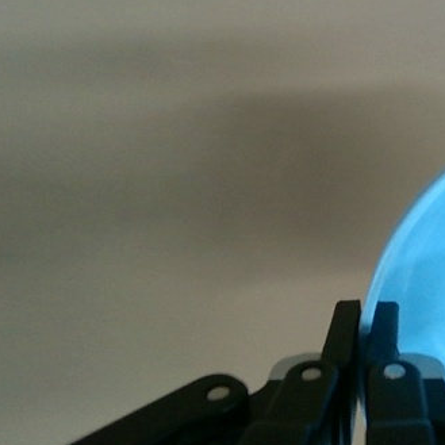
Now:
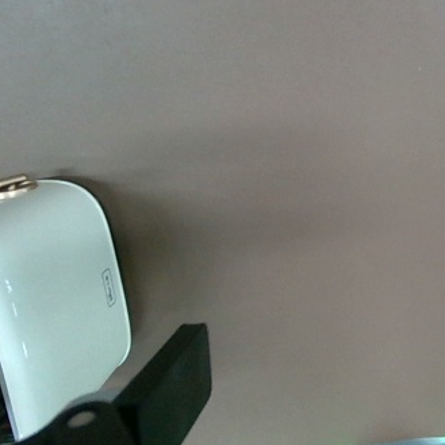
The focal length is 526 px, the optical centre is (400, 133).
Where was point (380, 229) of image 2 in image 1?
[125, 290]
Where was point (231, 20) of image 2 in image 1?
out of view
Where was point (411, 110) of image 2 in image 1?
[170, 123]
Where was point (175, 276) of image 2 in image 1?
out of view
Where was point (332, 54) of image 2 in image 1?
[30, 24]
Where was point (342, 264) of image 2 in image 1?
[66, 336]
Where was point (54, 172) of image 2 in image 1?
out of view
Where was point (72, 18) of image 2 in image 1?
out of view
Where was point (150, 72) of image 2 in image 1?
out of view
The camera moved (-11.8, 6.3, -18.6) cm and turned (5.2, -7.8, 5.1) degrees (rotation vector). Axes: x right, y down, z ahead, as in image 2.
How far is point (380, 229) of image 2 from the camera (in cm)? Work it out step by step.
Same point in image 1: (125, 290)
Lens distortion: small
Corrected for the turn = (125, 290) rotated by (-5.2, 7.8, -5.1) degrees = (220, 353)
Disparity in x = 220 − 380 = -160 px
Pixels from centre = 220 − 400 = -180 px
Depth = (focal length × move right − pixels from centre × move ahead) ÷ disparity = (526 × (-11.8) − (-180) × (-18.6)) ÷ (-160) = (-6206.8 − 3348) ÷ (-160) = -9554.8 ÷ (-160) = 59.7 cm
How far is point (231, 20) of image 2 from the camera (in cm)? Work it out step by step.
Same point in image 1: out of view, so can't triangulate
Depth ≈ 53.1 cm
